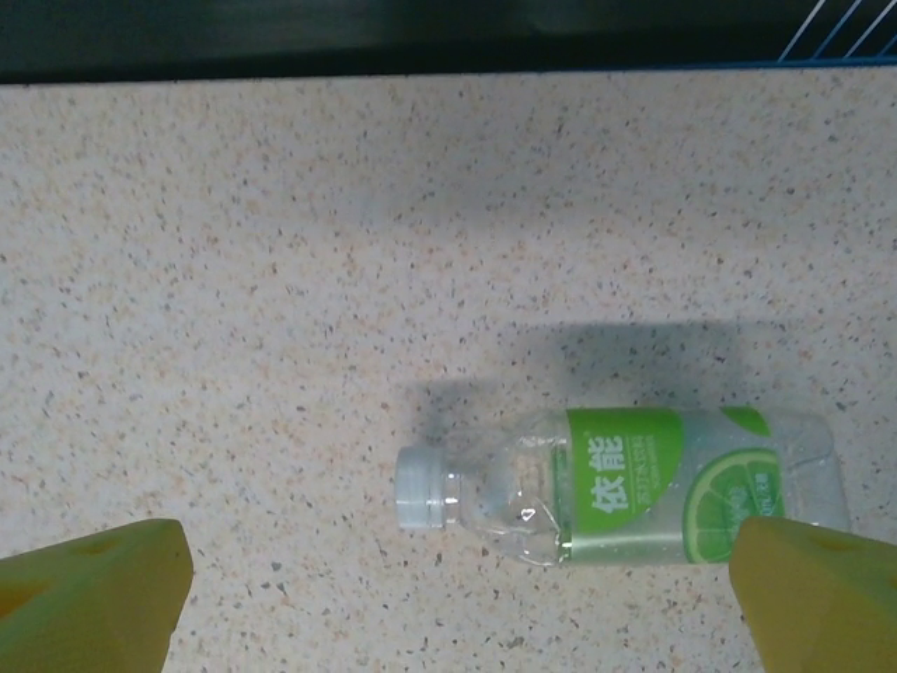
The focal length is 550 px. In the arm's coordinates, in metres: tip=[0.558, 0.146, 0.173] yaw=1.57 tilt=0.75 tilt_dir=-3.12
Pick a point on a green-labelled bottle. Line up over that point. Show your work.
Green-labelled bottle: pixel (631, 484)
Where the gripper would land: (464, 523)
Offset right in the picture: about 0.059 m
Offset up in the picture: about 0.013 m
Picture right, in the arm's axes = (cos(yaw), sin(yaw)) = (cos(1.57), sin(1.57)) = (0.001, 1.000)
Picture up, in the arm's axes = (-sin(yaw), cos(yaw)) = (-1.000, 0.001)
Move = offset right * picture right + offset up * picture up = 0.059 * (0.001, 1.000) + 0.013 * (-1.000, 0.001) = (-0.013, 0.059) m
Target = tip + move = (0.558, 0.146) + (-0.013, 0.059) = (0.545, 0.205) m
Length of the move = sqrt((-0.013)^2 + 0.059^2) = 0.060 m
Lined up before moving (within 0.02 m)? 0.060 >= 0.02, so no
